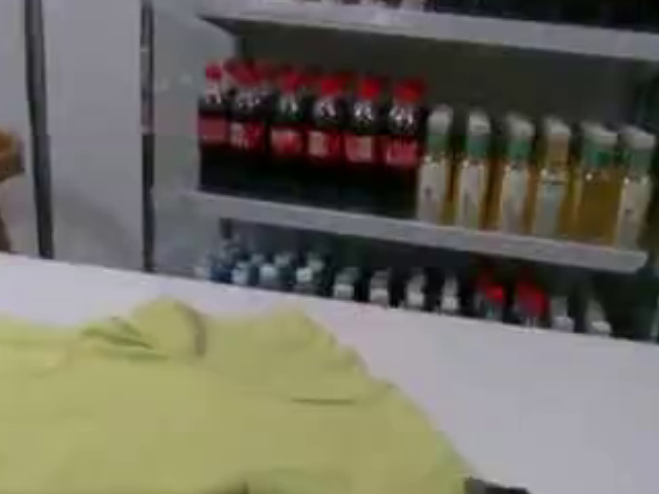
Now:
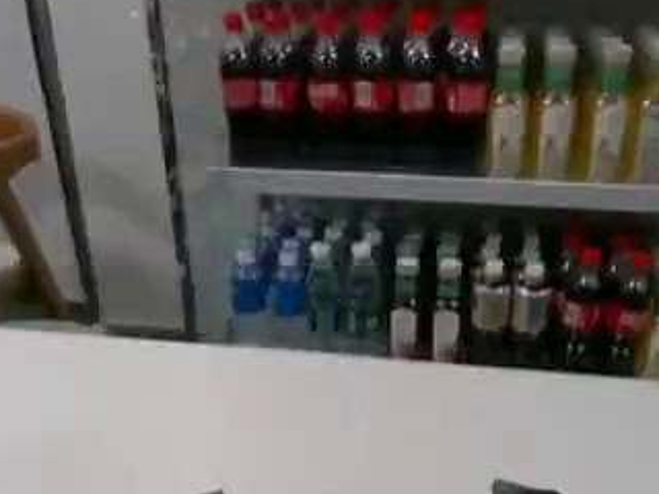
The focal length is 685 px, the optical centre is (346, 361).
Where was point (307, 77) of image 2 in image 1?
[271, 124]
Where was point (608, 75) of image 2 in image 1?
[516, 147]
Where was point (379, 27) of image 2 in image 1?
[335, 92]
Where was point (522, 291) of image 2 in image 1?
hidden
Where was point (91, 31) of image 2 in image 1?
[82, 71]
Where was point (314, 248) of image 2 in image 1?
[264, 269]
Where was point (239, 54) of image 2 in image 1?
[215, 100]
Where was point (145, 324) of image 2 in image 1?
hidden
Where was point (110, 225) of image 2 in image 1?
[78, 241]
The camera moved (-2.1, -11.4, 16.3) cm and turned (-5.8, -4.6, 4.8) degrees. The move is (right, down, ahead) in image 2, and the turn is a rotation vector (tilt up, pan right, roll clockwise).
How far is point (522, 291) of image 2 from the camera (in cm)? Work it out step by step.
Match in image 1: hidden, so can't triangulate
Depth by eye ~ 111.6 cm
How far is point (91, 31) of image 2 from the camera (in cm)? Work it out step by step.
Match in image 1: (82, 71)
Lens distortion: small
Corrected for the turn = (82, 71) rotated by (5.8, 4.6, -4.8) degrees = (106, 17)
Shift in x = 106 - 91 = 15 px
Pixels from centre = 106 - 346 = -240 px
Depth = (focal length * move right - pixels from centre * move ahead) / shift = (685 * (-2.1) - (-240) * 16.3) / 15 = (-1438.5 - (-3912)) / 15 = 2473.5 / 15 = 164.9 cm
